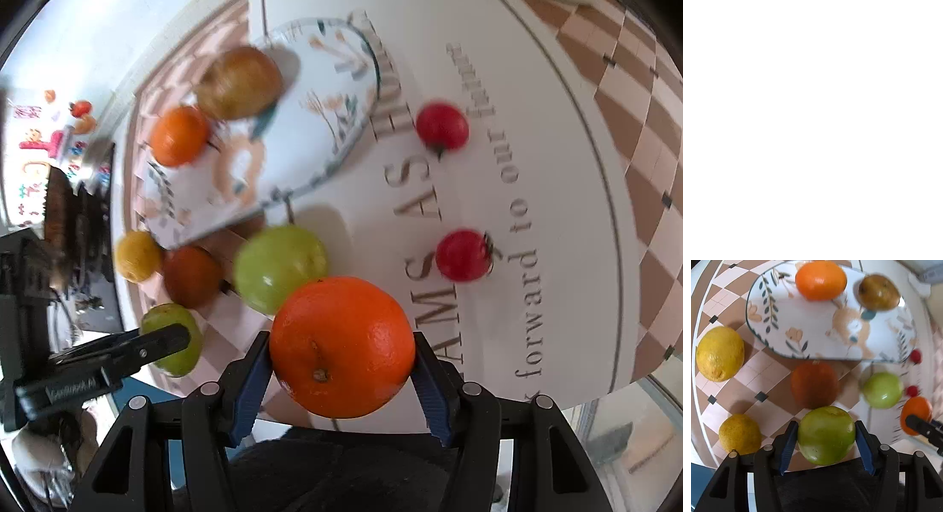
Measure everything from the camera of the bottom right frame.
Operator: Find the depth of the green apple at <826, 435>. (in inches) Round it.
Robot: The estimated depth of the green apple at <826, 435> from the camera is 3 inches.
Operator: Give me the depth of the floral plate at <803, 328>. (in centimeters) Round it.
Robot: The floral plate at <803, 328> sits 14 centimeters from the camera.
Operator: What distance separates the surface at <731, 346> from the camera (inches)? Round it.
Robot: In this image, the depth of the surface at <731, 346> is roughly 4 inches.
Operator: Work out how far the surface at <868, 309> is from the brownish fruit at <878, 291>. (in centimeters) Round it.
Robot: The 3D distance between the surface at <868, 309> and the brownish fruit at <878, 291> comes to 5 centimeters.
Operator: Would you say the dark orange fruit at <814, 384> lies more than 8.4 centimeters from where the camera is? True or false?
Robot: True
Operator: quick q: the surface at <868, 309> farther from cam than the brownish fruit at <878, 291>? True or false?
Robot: True
